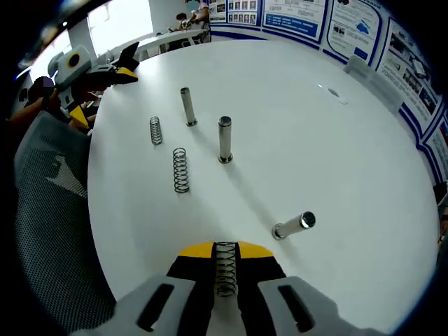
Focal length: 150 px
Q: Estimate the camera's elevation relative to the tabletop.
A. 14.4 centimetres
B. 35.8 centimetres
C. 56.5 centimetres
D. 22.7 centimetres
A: A. 14.4 centimetres
